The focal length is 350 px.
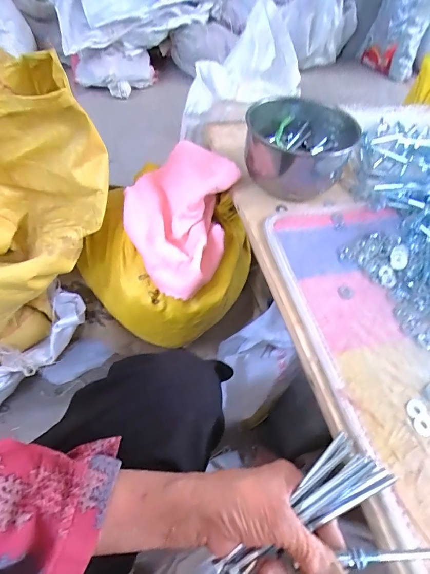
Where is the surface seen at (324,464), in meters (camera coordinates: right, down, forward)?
(0.092, 0.149, 0.292)

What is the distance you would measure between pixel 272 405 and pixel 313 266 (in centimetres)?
39.8

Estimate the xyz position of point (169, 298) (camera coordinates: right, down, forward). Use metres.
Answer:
(-0.066, 0.016, 0.508)

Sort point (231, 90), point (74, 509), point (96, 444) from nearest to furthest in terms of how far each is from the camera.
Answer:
point (74, 509), point (96, 444), point (231, 90)

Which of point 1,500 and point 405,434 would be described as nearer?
point 1,500

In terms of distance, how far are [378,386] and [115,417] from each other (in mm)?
270

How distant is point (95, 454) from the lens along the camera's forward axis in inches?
12.09

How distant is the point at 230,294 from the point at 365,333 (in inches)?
8.80

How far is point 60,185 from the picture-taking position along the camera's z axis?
1.587 ft

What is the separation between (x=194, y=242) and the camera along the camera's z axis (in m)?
0.527

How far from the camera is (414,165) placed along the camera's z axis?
63.2 centimetres

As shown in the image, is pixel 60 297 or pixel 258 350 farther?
pixel 258 350

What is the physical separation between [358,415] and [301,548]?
0.433ft

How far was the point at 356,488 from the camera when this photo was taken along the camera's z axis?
277mm

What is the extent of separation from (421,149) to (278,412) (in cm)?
58.8

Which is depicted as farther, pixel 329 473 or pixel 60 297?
pixel 60 297

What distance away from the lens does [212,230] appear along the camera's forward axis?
0.560 m

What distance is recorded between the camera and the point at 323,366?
365 mm

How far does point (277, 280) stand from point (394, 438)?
0.679 ft

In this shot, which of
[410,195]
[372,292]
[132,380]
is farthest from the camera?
[410,195]

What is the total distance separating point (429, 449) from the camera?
32.5cm

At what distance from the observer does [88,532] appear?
0.270m

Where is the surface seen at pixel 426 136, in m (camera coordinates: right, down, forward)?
(0.411, -0.293, 0.675)
